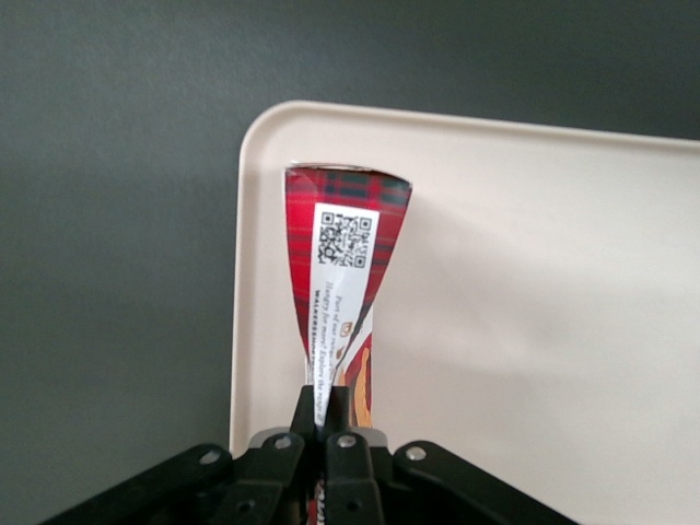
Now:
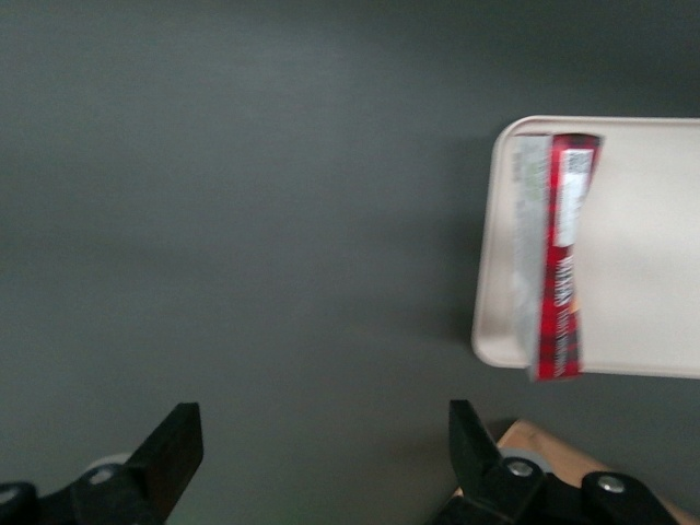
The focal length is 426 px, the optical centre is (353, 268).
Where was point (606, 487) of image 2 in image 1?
on the gripper
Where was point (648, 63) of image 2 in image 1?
[484, 35]
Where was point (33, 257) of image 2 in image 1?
out of view
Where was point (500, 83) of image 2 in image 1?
[252, 45]
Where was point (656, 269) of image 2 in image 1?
[515, 365]
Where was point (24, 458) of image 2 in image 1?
out of view
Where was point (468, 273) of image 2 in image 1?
[220, 359]
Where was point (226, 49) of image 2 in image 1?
out of view
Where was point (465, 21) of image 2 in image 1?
out of view
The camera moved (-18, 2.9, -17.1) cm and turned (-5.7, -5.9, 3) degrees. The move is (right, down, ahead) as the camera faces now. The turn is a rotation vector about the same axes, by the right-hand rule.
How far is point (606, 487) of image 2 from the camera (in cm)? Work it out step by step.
Match in image 1: it moves with the camera, so can't triangulate
Depth by eye ≈ 9.3 cm
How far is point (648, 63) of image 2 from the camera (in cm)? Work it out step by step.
Match in image 1: (484, 35)
Lens distortion: small
Without the rotation = (484, 35) rotated by (5.7, 5.9, -3) degrees = (529, -43)
Shift in x = 529 - 648 = -119 px
Pixels from centre = 529 - 353 = 176 px
Depth = (focal length · move right - pixels from centre · move ahead) / shift = (426 · (-18) - 176 · (-17.1)) / (-119) = (-7668 - (-3009.6)) / (-119) = -4658.4 / (-119) = 39.1 cm
